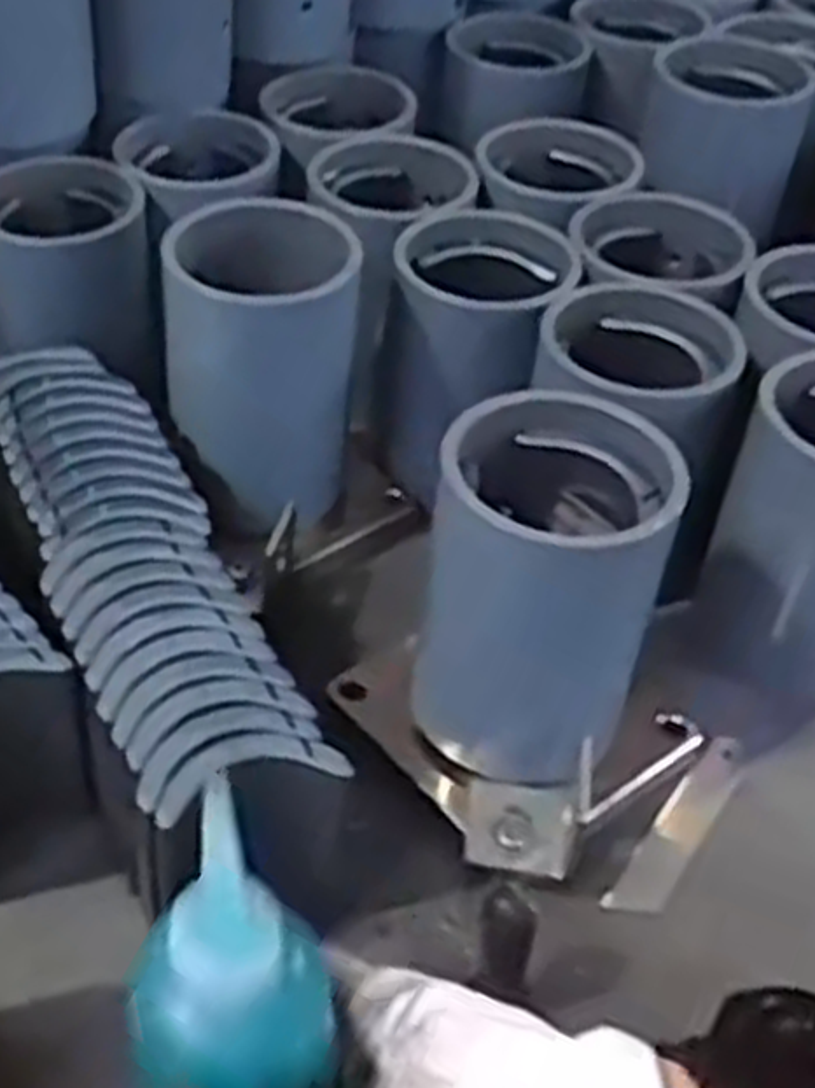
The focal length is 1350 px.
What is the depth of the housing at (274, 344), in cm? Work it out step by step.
Opposite edges: (261, 197), (261, 530)
Physical size ≈ 14.5 cm
Size in the image = 530 − 197 = 333 px
Depth = focal length × physical size / size in the image = 1350 × 14.5 / 333 = 58.8 cm
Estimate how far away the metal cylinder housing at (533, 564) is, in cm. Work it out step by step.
Opposite edges: (573, 392), (526, 786)
Physical size ≈ 14.6 cm
Size in the image = √((573 − 526)² + (786 − 392)²) = 397 px
Depth = focal length × physical size / size in the image = 1350 × 14.6 / 397 = 49.6 cm
